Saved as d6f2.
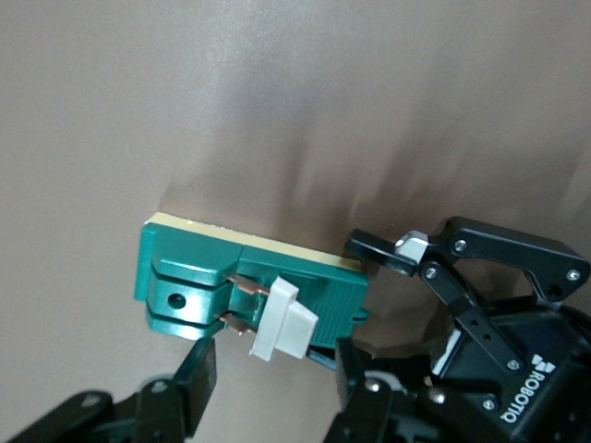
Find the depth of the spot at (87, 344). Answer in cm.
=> 22.6 cm.
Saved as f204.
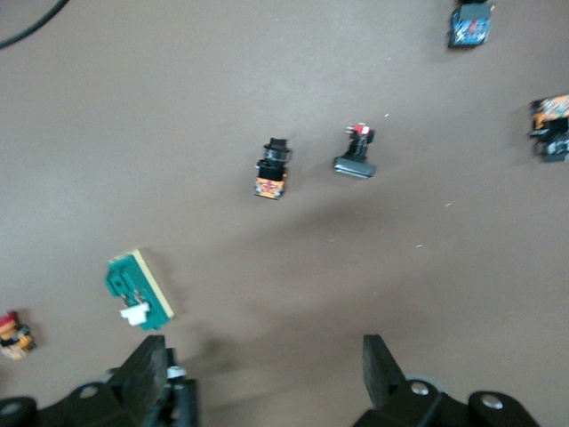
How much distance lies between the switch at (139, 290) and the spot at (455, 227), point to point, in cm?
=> 45.4 cm.
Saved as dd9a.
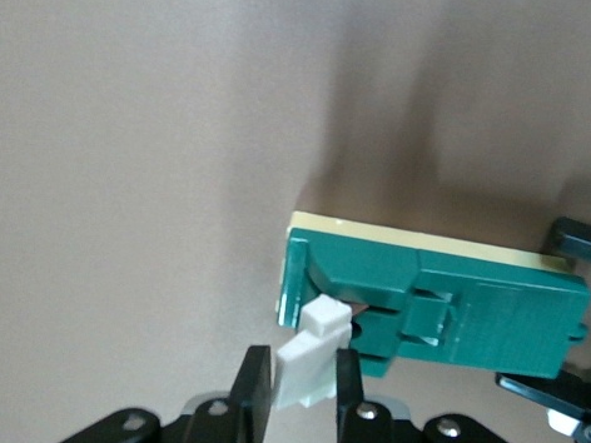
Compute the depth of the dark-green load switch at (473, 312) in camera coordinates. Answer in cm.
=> 18.7 cm.
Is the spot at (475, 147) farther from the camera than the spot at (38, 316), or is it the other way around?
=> The spot at (38, 316).
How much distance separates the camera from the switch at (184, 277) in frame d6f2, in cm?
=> 16.2 cm.
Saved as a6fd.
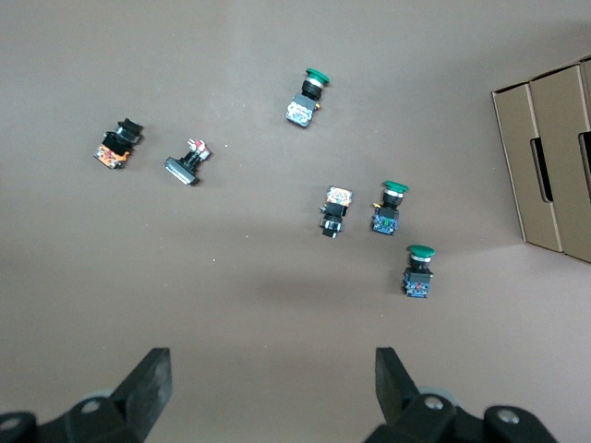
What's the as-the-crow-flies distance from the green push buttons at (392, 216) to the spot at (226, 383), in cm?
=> 39.5 cm.
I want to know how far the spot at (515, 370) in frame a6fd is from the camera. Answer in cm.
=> 59.5 cm.
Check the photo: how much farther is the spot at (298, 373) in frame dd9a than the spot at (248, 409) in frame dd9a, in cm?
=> 3.6 cm.
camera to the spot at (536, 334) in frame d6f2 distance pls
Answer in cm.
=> 17.2 cm.
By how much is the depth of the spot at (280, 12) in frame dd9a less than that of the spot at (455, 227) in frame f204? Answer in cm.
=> 28.8 cm.
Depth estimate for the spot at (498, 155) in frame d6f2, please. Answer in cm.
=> 18.8 cm.
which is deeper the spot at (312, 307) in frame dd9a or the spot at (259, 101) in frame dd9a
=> The spot at (259, 101) in frame dd9a.
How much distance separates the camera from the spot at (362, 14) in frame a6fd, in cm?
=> 51.6 cm.
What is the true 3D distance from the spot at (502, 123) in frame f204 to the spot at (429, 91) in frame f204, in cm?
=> 9.9 cm.
